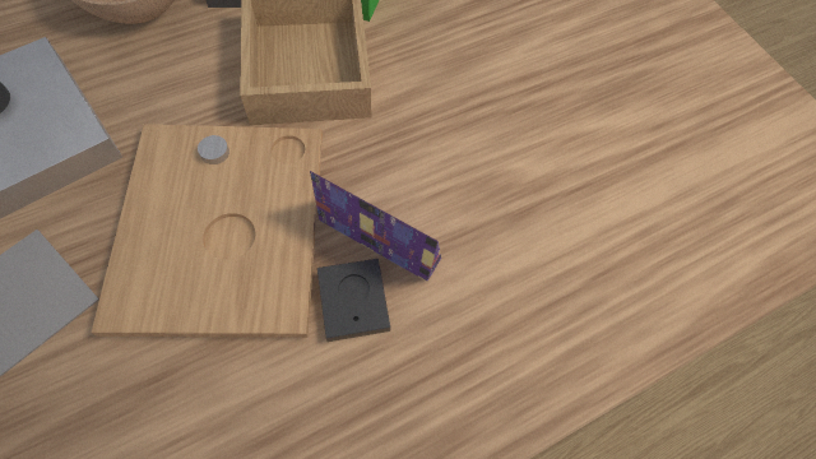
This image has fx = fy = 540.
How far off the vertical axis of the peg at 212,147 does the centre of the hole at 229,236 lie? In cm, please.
8.7 centimetres
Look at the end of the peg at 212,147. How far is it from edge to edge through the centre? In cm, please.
2.6 centimetres
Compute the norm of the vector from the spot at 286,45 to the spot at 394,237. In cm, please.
26.5 centimetres
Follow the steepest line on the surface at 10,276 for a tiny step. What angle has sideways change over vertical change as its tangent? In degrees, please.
90 degrees
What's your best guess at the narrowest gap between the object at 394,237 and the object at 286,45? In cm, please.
8.9 centimetres
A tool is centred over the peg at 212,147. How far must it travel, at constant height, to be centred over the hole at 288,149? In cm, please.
6.6 centimetres
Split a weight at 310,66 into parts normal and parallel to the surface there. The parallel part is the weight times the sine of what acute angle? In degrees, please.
0 degrees
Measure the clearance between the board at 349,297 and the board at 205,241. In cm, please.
0.5 centimetres
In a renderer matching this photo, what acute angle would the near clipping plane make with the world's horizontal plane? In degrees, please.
26 degrees
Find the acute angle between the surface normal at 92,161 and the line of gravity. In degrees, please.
90 degrees
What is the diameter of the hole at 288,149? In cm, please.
3.1 centimetres
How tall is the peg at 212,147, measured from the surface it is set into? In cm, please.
0.9 centimetres
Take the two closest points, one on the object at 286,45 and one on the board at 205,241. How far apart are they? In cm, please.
1.0 centimetres
